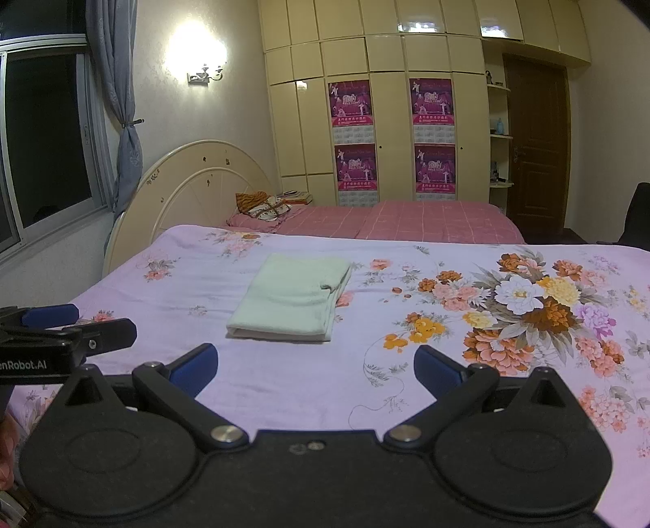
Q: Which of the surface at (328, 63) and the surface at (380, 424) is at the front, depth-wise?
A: The surface at (380, 424) is closer.
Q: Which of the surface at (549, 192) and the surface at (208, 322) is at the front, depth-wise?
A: The surface at (208, 322) is closer.
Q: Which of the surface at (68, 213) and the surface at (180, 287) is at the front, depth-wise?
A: The surface at (180, 287) is closer.
